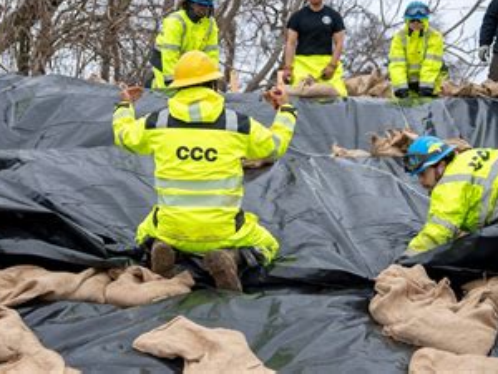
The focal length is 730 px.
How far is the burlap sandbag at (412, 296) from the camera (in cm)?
330.5
